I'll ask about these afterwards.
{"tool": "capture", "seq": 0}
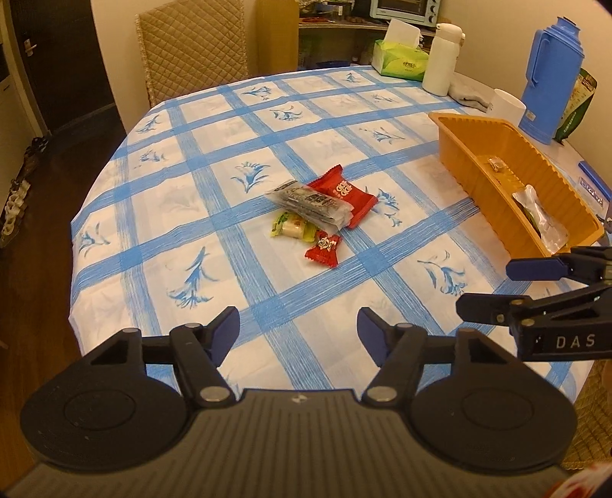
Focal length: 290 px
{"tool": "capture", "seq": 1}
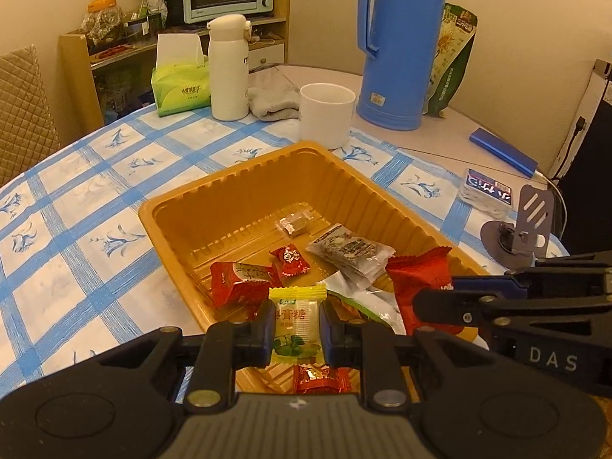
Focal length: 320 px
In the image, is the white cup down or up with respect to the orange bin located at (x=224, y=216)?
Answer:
Up.
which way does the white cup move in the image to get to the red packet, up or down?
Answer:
Down.
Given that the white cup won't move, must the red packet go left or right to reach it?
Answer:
Right.
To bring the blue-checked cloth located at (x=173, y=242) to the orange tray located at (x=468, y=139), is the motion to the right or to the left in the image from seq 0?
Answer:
Right.
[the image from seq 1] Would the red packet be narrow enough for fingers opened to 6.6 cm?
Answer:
Yes.
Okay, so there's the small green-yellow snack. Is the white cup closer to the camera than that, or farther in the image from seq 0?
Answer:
Farther.
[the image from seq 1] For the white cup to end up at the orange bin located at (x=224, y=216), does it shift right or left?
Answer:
Left.
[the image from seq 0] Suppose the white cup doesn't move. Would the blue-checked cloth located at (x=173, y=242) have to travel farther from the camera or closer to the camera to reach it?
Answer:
Farther.
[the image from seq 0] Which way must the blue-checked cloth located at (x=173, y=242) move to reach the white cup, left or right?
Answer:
Right.
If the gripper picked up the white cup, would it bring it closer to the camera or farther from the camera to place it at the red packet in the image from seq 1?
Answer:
Closer.
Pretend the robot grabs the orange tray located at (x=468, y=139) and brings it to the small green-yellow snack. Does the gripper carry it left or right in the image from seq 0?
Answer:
Left.
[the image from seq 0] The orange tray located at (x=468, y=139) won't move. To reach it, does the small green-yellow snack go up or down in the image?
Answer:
Up.
